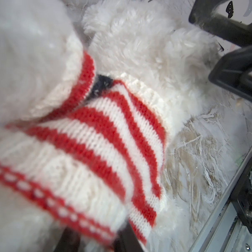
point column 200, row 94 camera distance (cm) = 13
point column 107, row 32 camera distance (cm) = 13
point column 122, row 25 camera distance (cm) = 13
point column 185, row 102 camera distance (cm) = 12
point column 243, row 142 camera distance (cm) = 41
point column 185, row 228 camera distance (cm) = 21
